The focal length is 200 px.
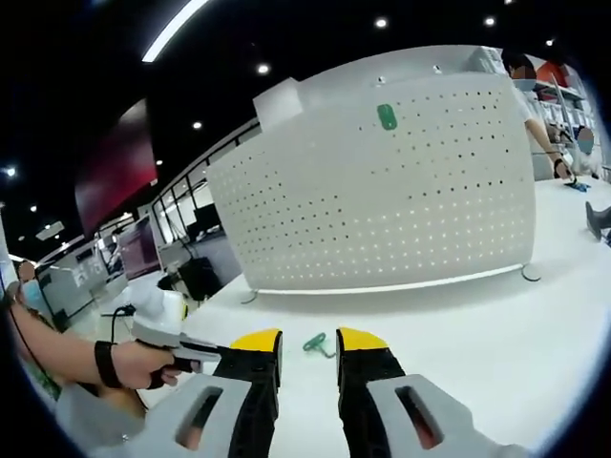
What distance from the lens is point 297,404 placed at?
0.635ft

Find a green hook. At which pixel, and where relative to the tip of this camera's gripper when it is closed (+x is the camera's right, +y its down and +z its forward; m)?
[315,342], offset (0.000, 0.114, 0.162)

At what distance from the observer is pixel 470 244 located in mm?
276

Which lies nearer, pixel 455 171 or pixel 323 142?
pixel 455 171

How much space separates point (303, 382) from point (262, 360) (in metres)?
0.224

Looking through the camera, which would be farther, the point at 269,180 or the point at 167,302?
the point at 269,180

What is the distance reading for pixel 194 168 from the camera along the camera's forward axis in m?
4.405

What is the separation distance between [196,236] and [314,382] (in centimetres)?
292.5

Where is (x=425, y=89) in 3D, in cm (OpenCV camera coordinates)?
(18.5, -23.3, 21.6)

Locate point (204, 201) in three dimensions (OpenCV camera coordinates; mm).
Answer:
(-2640, -866, 4605)

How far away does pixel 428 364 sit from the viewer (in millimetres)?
187

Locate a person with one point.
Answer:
[523,103]

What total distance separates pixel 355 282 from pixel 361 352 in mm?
333

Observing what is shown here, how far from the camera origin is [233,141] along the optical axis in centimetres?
369.3

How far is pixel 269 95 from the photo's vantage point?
2.376 meters

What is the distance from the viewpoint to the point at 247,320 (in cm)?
42.5

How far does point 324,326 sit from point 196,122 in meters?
3.900

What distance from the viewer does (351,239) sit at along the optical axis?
37.2 centimetres

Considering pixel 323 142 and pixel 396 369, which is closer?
pixel 396 369
